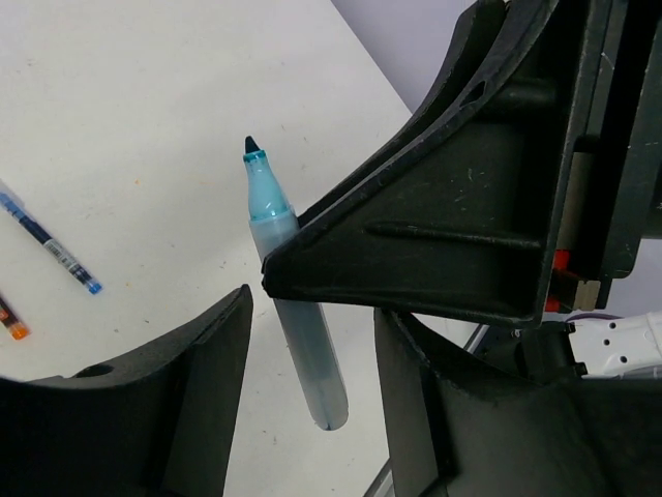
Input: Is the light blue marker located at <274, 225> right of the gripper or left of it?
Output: left
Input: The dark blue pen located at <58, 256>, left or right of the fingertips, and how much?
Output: 228mm to the left
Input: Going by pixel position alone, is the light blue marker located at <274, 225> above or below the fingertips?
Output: above
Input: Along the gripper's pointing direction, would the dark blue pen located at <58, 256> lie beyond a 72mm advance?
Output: yes
